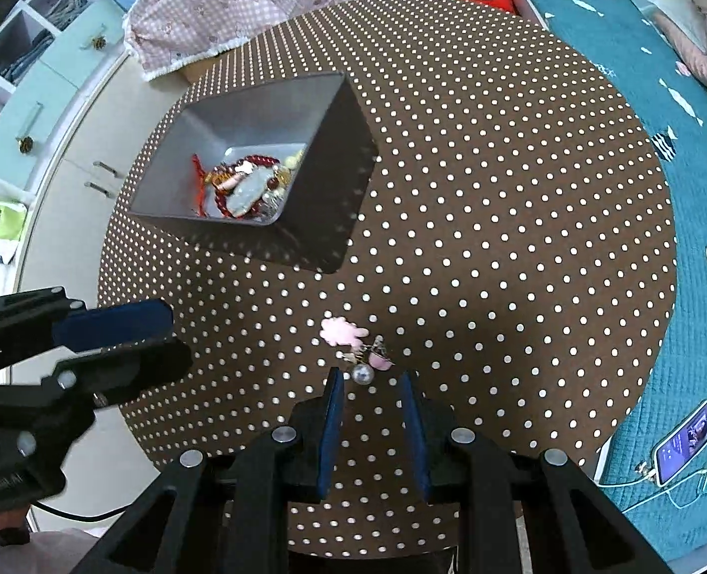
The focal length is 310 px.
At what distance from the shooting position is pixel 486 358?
140 mm

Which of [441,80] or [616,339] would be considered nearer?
[616,339]

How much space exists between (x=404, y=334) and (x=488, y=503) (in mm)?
111

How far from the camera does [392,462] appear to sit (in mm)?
141

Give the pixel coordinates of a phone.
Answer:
[686, 445]

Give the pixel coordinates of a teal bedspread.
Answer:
[695,224]

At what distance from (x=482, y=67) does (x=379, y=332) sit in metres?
0.221

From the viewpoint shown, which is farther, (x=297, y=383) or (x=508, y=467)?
(x=297, y=383)

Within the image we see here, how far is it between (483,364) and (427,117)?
6.43 inches

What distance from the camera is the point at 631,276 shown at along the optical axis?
0.393ft

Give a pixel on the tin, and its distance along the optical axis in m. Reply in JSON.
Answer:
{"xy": [332, 189], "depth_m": 0.149}

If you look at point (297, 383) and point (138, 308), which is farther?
point (297, 383)

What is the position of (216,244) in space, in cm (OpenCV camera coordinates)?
(-9.1, -2.9, 18.9)

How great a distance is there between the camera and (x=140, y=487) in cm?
75.8

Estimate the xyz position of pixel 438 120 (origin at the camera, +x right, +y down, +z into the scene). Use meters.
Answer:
(0.056, -0.116, 0.185)

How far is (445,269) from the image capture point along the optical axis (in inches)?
6.22

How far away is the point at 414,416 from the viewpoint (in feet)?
0.283

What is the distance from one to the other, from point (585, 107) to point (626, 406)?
20.4 cm

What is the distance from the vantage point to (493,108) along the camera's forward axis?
0.173m

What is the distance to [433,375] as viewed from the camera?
0.146 metres
